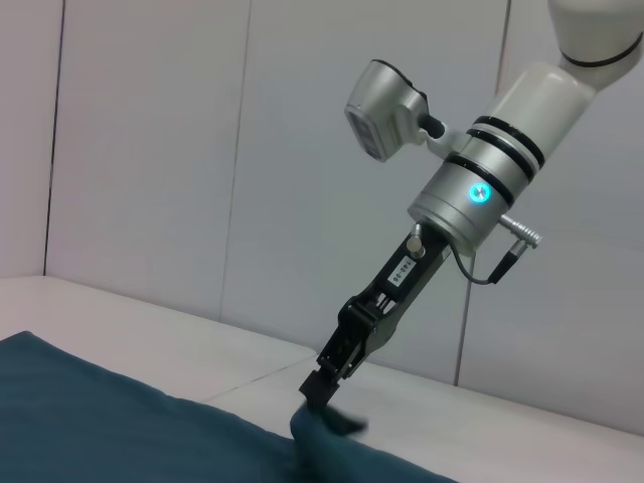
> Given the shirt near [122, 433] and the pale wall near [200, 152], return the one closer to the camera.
shirt
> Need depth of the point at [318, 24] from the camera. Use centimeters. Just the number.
88.5
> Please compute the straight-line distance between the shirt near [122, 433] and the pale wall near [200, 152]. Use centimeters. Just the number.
54.8
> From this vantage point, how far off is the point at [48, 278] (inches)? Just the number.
44.3
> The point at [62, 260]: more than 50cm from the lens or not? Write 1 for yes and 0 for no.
1
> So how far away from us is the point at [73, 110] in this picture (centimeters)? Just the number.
109.4
